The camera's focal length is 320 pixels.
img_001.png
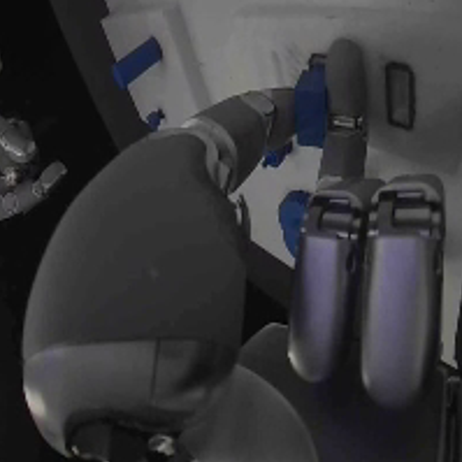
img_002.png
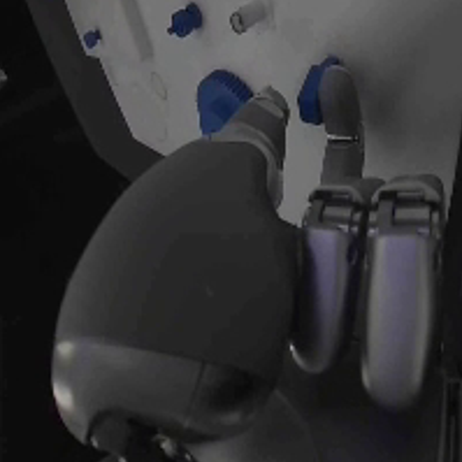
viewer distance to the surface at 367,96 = 130 mm
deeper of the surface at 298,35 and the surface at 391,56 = the surface at 298,35
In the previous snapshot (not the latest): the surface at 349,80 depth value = 109 mm
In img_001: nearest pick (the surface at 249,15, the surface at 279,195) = the surface at 249,15
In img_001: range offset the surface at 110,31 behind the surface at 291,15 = 167 mm
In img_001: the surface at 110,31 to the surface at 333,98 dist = 269 mm
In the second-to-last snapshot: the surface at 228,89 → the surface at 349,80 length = 119 mm
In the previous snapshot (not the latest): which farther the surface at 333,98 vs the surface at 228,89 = the surface at 228,89
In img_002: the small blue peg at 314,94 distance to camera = 120 mm
